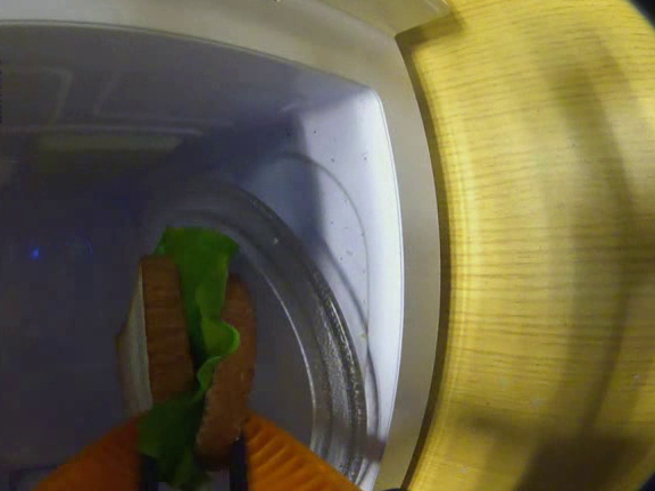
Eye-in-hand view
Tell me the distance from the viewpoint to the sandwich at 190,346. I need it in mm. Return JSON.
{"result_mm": 112}
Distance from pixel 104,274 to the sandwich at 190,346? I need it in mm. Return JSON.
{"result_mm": 198}
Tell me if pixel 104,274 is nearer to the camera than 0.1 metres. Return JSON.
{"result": false}
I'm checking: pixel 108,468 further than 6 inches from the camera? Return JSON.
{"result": false}
